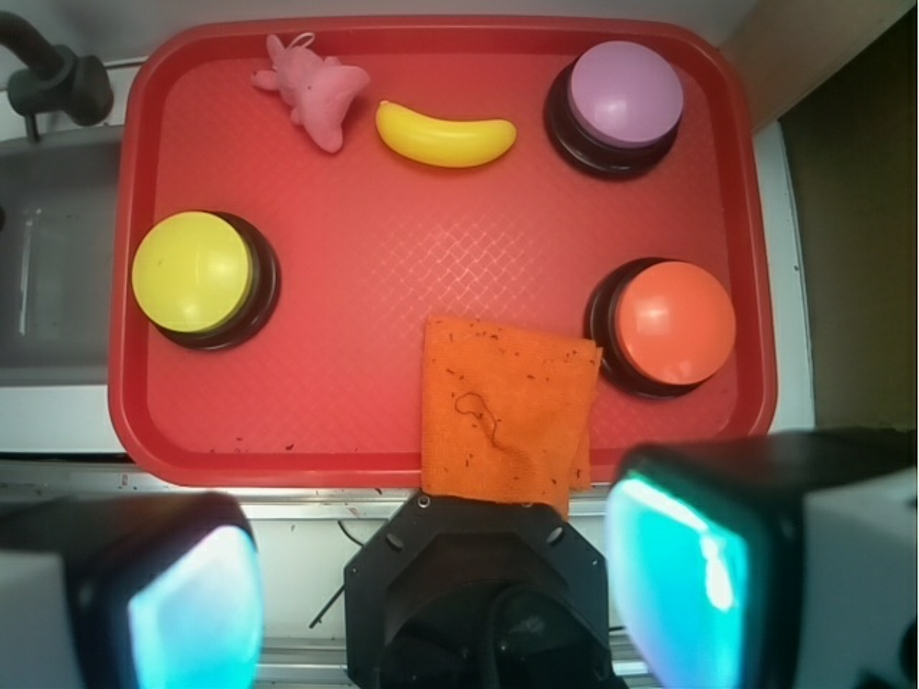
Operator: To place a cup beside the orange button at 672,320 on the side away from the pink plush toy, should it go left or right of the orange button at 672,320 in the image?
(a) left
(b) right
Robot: (b) right
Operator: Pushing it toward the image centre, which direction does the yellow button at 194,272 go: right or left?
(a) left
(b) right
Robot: (b) right
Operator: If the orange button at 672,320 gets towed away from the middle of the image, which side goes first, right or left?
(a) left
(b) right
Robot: (b) right
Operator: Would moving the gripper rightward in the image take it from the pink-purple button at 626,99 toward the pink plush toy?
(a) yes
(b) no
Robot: (b) no
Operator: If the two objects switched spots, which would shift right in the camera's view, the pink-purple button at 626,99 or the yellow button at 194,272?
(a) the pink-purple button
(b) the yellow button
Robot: (b) the yellow button
